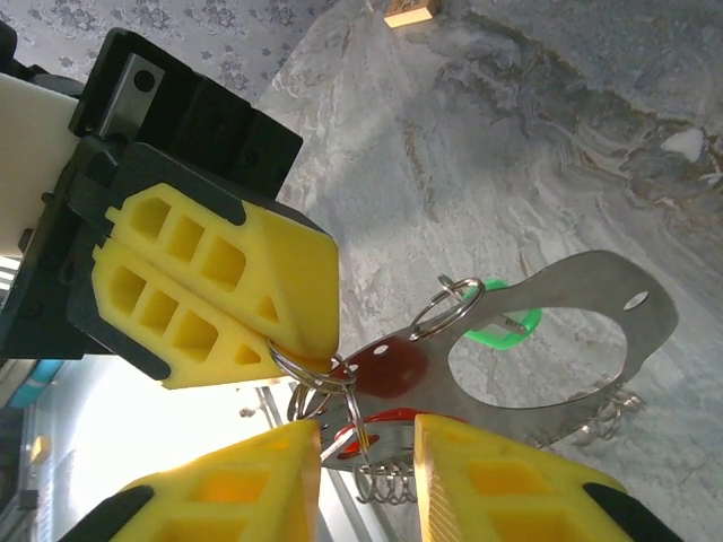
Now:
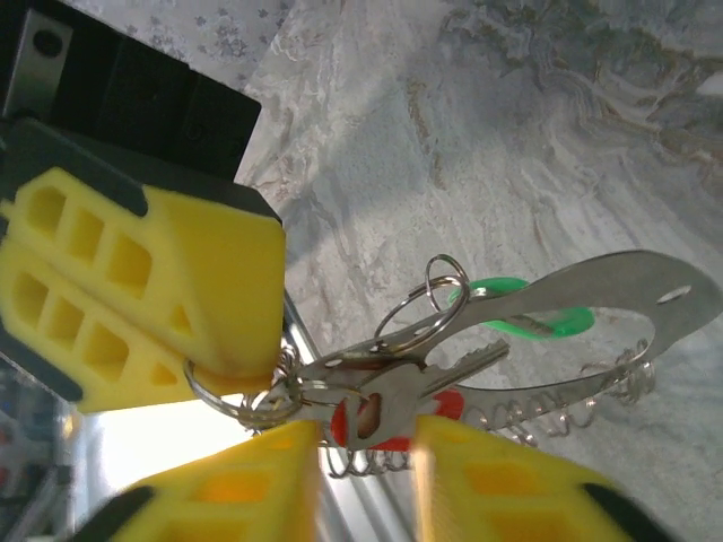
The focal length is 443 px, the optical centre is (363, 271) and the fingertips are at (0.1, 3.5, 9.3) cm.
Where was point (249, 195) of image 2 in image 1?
[297, 212]
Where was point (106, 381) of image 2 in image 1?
[194, 361]
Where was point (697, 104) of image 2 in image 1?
[661, 158]
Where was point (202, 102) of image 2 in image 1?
[257, 134]
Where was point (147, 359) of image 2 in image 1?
[234, 342]
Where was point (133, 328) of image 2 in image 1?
[224, 315]
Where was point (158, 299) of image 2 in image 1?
[249, 292]
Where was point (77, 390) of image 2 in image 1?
[166, 368]
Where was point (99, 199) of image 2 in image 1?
[201, 210]
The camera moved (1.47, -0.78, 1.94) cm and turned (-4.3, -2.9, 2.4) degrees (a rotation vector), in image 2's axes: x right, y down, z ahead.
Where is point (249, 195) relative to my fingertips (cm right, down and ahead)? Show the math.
Same point in image 1: (297, 212)
Lens distortion: small
Without the rotation = (297, 212) rotated by (4.3, 2.9, -2.4) degrees = (316, 181)
Disparity in x = 316 - 249 = 67 px
Pixels from centre = 316 - 363 = -47 px
Depth = (focal length * move right - pixels from centre * move ahead) / disparity = (443 * 1.47 - (-47) * 1.94) / 67 = (651.21 - (-91.18)) / 67 = 742.39 / 67 = 11.1 cm
Right of the camera = (x - centre x) * depth / focal length = (249 - 363) * 11.1 / 443 = -2.9 cm
Down from the camera = (y - centre y) * depth / focal length = (195 - 271) * 11.1 / 443 = -1.9 cm
From the fingertips = (right, down, depth) - fingertips = (-2.9, -1.9, 11.1) - (0.1, 3.5, 9.3) = (-3.0, -5.4, 1.8) cm
Is that point where the fingertips would close? no
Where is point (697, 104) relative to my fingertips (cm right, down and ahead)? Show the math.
Same point in image 1: (661, 158)
Lens distortion: small
Without the rotation = (661, 158) rotated by (4.3, 2.9, -2.4) degrees = (696, 103)
Disparity in x = 696 - 697 = -1 px, too small to triangulate
Estimated depth ~ 22.2 cm
Right of the camera ~ 17.0 cm
Down from the camera ~ -8.5 cm
From the fingertips = (right, down, depth) - fingertips = (17.0, -8.5, 22.2) - (0.1, 3.5, 9.3) = (16.9, -12.0, 12.9) cm
Is that point where the fingertips would close? no
